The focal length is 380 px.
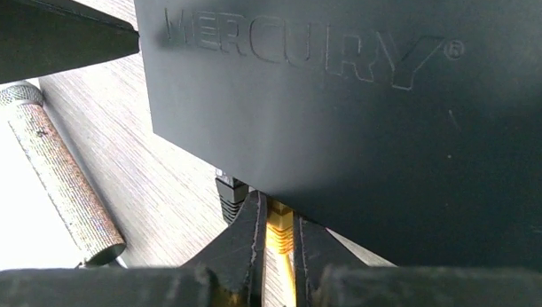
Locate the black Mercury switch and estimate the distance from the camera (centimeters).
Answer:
(391, 98), 7.9 centimeters

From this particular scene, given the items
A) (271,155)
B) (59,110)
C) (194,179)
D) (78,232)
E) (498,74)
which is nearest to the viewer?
(498,74)

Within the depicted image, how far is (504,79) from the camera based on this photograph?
0.06 metres

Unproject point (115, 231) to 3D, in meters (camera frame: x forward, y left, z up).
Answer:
(0.359, 0.143, -0.072)

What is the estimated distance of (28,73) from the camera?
13.9cm

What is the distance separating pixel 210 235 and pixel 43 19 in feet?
0.47

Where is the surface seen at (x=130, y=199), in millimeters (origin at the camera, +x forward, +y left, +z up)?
(316, 113, -37)

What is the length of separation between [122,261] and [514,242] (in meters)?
0.39

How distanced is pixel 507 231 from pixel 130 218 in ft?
1.02

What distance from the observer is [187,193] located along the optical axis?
23.3 cm

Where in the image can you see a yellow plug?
(279, 236)

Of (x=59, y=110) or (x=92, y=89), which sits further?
(x=59, y=110)

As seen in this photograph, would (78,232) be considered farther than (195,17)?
Yes

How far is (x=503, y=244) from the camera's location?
71 mm

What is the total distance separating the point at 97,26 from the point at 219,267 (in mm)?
98

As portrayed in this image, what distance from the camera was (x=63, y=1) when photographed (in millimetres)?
126

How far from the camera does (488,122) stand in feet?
0.22

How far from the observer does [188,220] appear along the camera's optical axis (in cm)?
24.5

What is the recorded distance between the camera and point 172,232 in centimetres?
27.0
